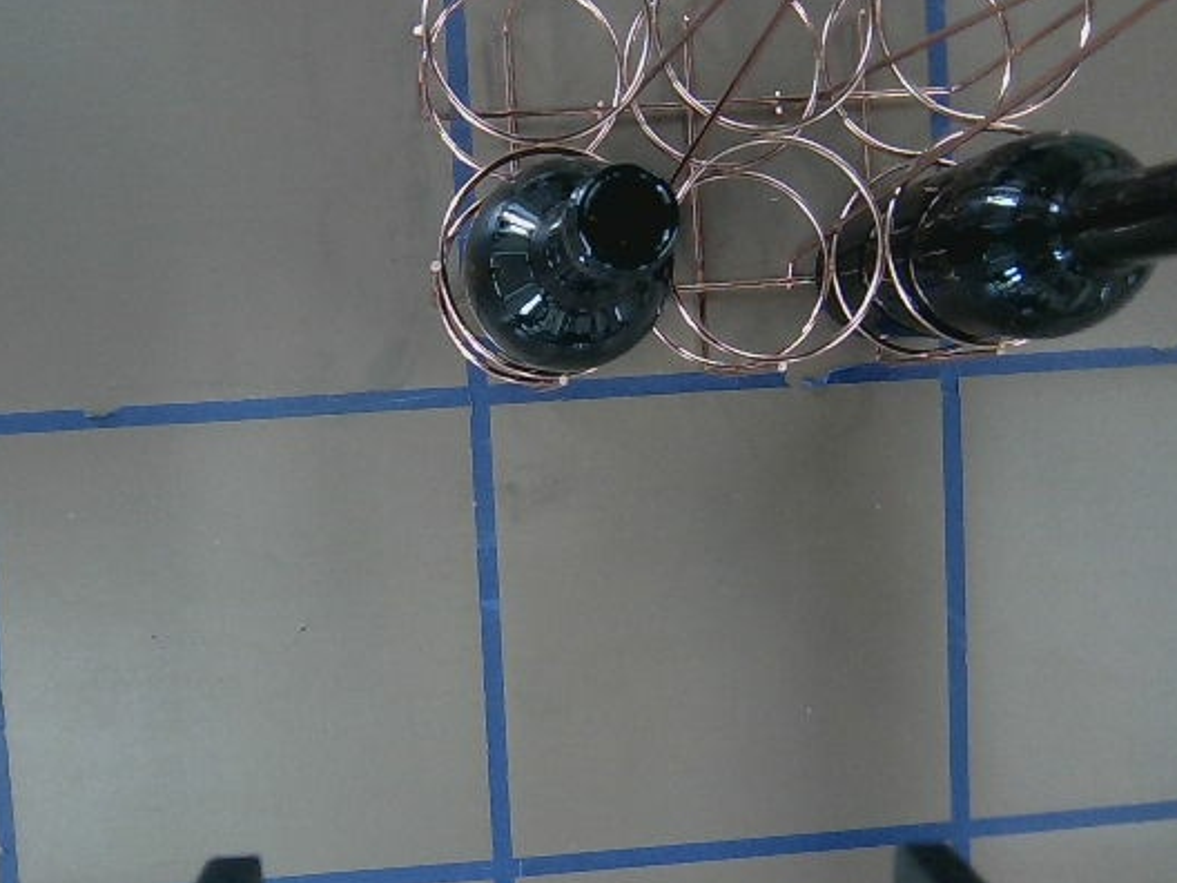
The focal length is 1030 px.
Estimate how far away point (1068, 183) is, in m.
0.342
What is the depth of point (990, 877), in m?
0.543
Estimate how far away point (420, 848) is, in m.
0.523
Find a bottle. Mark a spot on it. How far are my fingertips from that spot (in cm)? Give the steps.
Where the fingertips would meet: pixel (573, 871), depth ~ 16.0 cm
Bottle: pixel (576, 212), depth ~ 25.2 cm
Ahead = object depth - fingertip depth = 25.2 - 16.0 = 9.2 cm
Right of the fingertips ~ 0.7 cm
Down from the fingertips ~ -12.6 cm
Total distance = sqrt(ahead**2 + right**2 + down**2) = sqrt(9.2**2 + 0.7**2 + (-12.6)**2) = 15.6 cm
